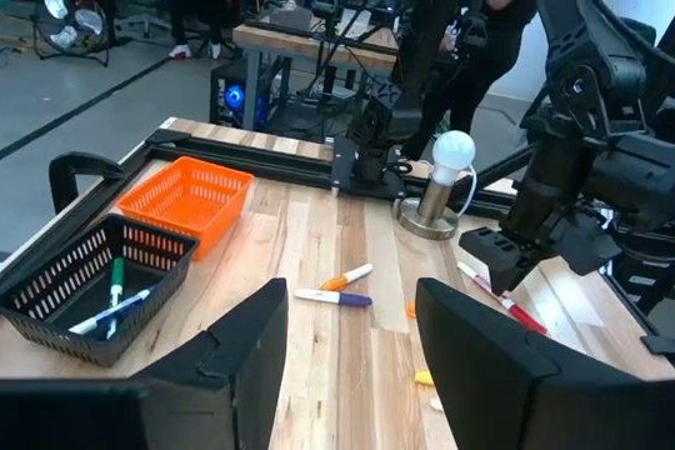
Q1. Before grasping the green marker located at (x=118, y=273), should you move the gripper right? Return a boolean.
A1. false

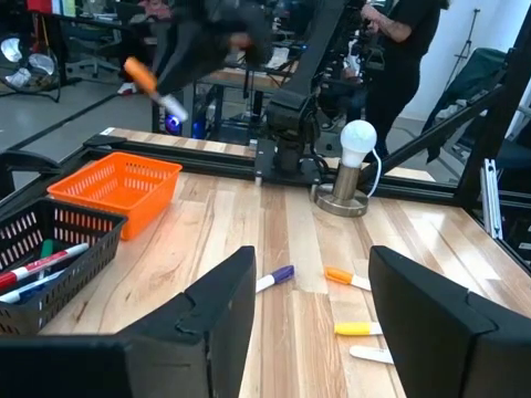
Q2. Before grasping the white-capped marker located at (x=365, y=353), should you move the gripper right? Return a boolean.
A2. true

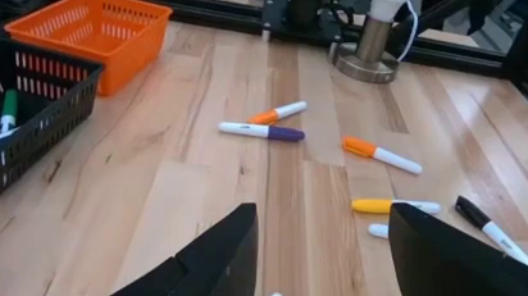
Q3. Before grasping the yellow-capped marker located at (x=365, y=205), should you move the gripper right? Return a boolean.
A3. true

